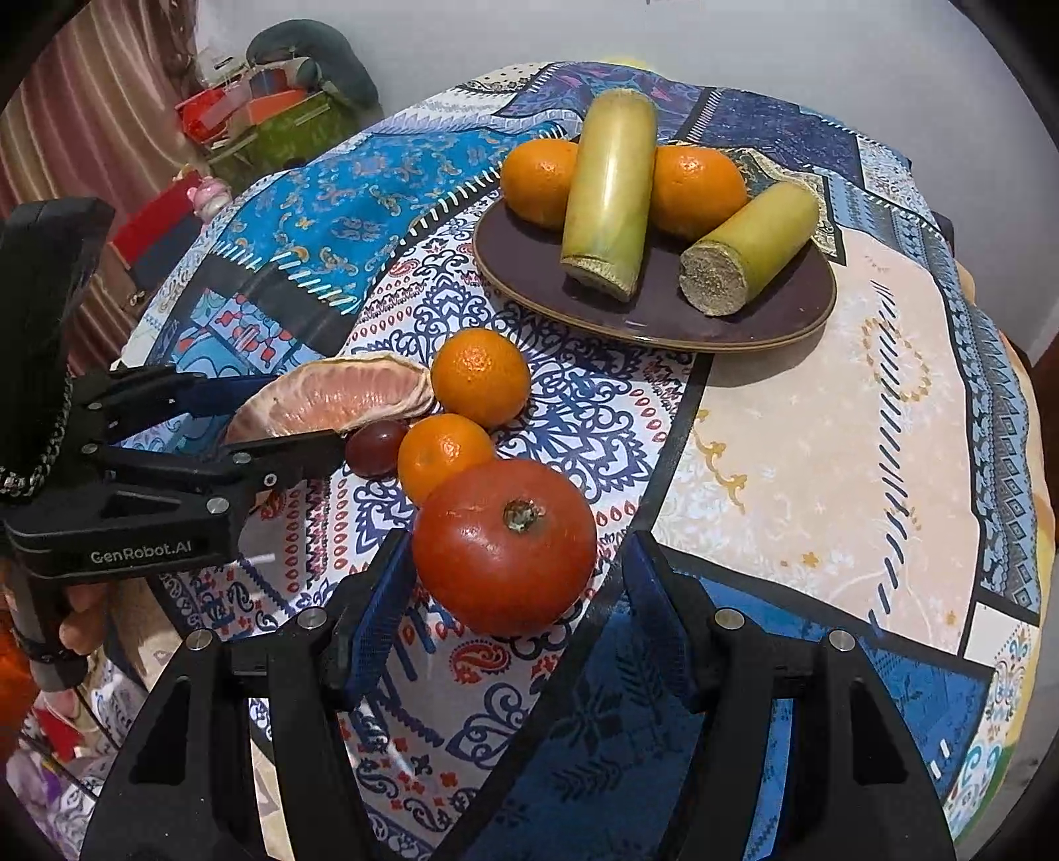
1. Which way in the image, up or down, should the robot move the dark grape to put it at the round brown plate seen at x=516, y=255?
up
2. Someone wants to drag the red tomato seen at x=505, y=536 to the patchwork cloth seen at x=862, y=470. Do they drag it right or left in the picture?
right
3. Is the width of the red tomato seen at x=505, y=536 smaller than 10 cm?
yes
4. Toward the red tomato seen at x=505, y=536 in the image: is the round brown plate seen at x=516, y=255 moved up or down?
down
